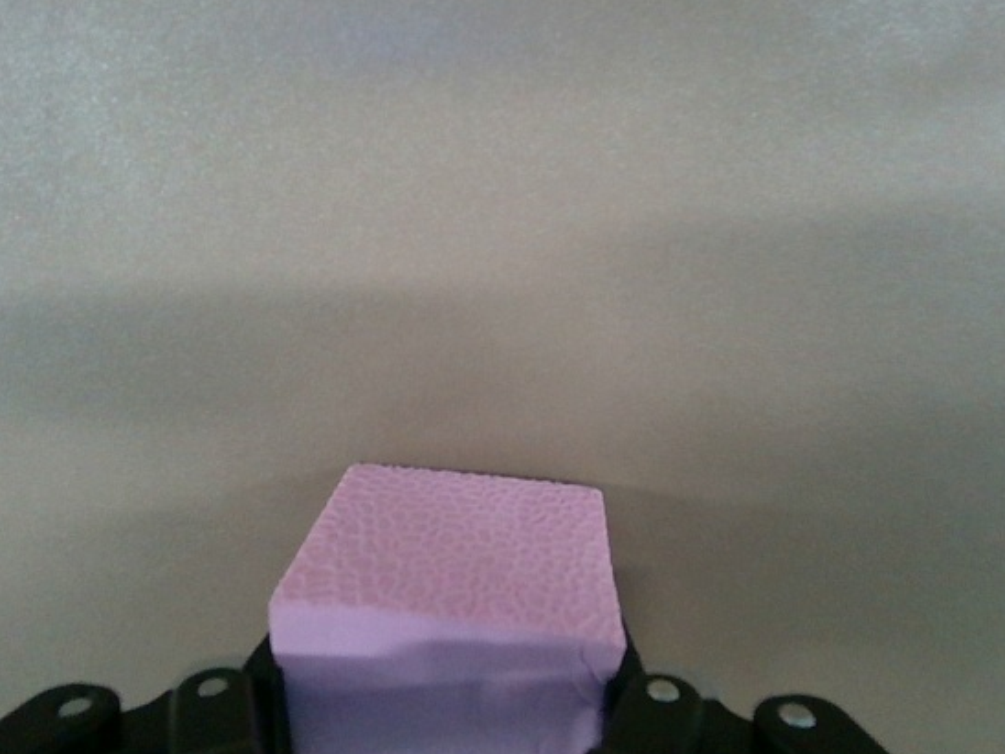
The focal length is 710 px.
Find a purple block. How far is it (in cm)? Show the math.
Position in the image: (448, 637)
Endpoints: (270, 635), (624, 635)
Apparent size = 624 − 270 = 354 px
Real size ≈ 5.8 cm
Depth = focal length × real size / apparent size = 710 × 5.8 / 354 = 11.6 cm
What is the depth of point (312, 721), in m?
0.119
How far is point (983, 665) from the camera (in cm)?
18.5
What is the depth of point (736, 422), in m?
0.168
